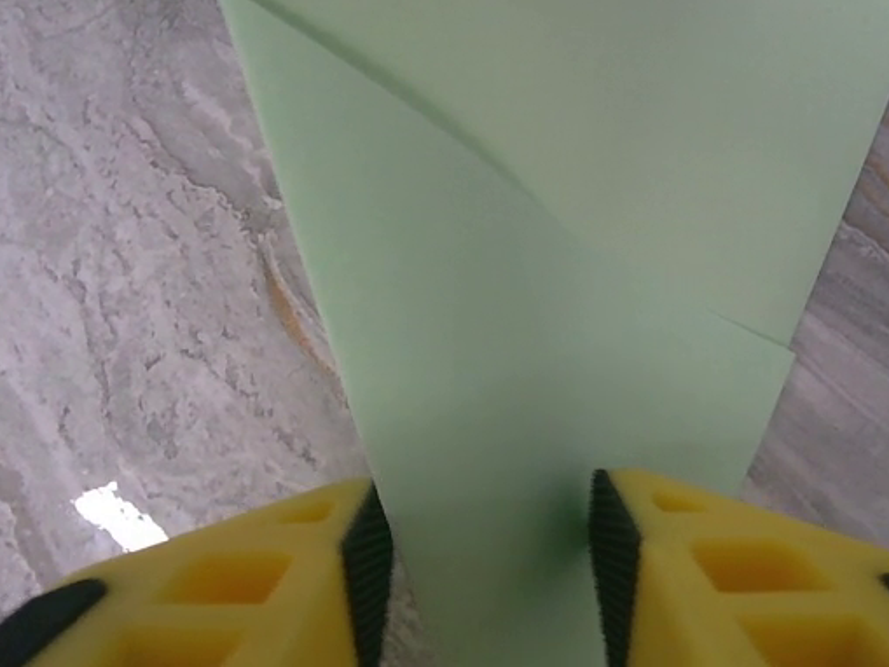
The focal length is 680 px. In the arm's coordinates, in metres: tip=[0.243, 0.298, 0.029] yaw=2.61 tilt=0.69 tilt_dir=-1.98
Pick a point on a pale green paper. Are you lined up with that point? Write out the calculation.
Pale green paper: at (510, 365)
Where the gripper would land, going straight down: (498, 498)
Gap right in the picture ~ 0.003 m
Gap up in the picture ~ 0.019 m
Picture right, in the arm's axes = (cos(yaw), sin(yaw)) = (cos(2.61), sin(2.61)) = (-0.862, 0.507)
Picture up, in the arm's axes = (-sin(yaw), cos(yaw)) = (-0.507, -0.862)
Move = gap right * picture right + gap up * picture up = 0.003 * (-0.862, 0.507) + 0.019 * (-0.507, -0.862) = (-0.012, -0.015) m
Target = tip + move = (0.243, 0.298) + (-0.012, -0.015) = (0.231, 0.283) m
Distance to move = sqrt((-0.012)**2 + (-0.015)**2) = 0.019 m
Lined up (within 0.02 m)? 0.019 < 0.02, so yes
